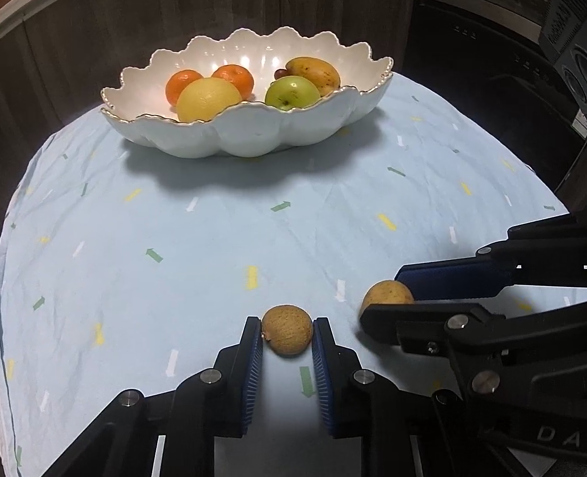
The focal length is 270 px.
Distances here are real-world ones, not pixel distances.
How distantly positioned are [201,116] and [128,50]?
49.1 centimetres

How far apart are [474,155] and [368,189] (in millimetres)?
145

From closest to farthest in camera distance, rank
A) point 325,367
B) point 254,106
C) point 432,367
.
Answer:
point 325,367, point 432,367, point 254,106

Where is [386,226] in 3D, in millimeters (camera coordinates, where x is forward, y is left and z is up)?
(171, -61, 8)

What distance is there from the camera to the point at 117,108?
185 mm

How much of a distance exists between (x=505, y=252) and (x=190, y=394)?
0.429ft

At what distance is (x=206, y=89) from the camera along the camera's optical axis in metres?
0.18

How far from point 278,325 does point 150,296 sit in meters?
0.08

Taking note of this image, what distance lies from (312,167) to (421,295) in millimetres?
127

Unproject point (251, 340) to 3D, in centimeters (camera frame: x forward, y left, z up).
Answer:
(9.9, 1.6, -3.9)

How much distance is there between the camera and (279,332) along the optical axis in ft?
0.35

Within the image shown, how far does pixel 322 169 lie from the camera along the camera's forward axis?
205 millimetres

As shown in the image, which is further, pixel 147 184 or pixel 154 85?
pixel 154 85

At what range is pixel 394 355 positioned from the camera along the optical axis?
118mm

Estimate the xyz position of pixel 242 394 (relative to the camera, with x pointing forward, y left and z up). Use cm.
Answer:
(7.0, 1.5, -4.6)

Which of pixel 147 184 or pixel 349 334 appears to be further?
pixel 147 184

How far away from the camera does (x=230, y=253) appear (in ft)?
0.51

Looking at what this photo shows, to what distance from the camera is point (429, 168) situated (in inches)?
8.28

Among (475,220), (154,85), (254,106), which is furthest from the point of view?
(154,85)

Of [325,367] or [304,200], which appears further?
[304,200]

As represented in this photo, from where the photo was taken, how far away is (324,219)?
0.17 m

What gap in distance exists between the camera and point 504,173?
21.2cm

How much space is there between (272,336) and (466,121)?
1.082 feet
